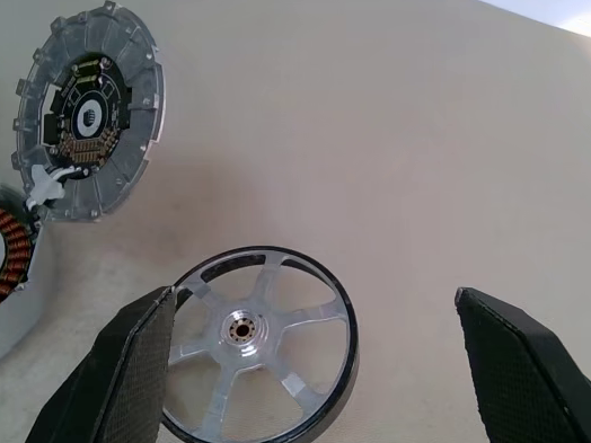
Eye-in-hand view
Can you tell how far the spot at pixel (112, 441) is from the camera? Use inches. 2.5 inches
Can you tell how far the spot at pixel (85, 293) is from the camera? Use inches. 7.6 inches
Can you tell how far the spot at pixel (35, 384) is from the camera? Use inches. 6.3 inches
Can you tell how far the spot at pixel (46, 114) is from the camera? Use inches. 7.8 inches
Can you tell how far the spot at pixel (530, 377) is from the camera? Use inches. 3.0 inches
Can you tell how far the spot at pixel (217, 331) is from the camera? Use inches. 6.3 inches
